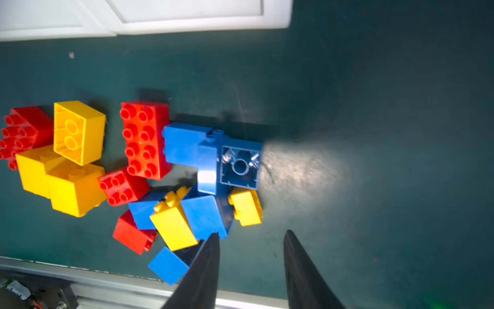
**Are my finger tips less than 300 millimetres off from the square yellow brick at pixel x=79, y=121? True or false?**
true

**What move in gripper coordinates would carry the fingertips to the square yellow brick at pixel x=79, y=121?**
The gripper should go 6.0 inches to the left, 1.3 inches up and 3.5 inches forward.

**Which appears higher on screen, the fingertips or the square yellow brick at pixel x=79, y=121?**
In the picture, the square yellow brick at pixel x=79, y=121 appears higher than the fingertips.

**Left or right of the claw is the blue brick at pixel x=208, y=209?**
Looks like left.

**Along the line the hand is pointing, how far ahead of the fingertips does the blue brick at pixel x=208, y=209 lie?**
1.8 inches.

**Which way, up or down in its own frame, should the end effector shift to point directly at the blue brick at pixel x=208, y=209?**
In gripper coordinates, the vertical direction toward the blue brick at pixel x=208, y=209 is down.

